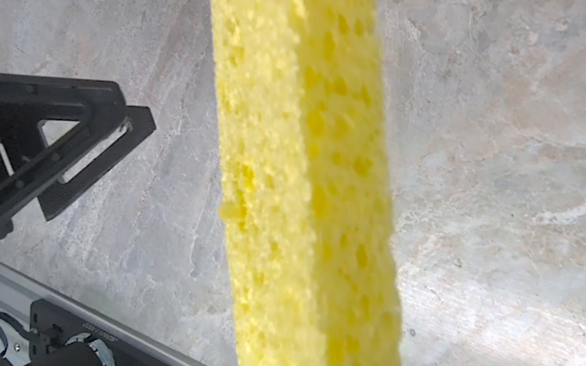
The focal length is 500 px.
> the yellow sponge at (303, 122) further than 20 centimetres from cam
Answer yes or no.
No
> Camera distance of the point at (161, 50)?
43.2 centimetres
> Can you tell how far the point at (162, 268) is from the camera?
46.8 centimetres
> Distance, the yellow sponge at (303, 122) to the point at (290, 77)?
0.8 centimetres
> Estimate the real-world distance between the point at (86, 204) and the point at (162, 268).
10.7 centimetres
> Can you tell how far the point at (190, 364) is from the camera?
46.9 centimetres
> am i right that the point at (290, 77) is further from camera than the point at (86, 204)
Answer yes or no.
No
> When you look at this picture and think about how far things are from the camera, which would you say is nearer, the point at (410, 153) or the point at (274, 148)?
The point at (274, 148)
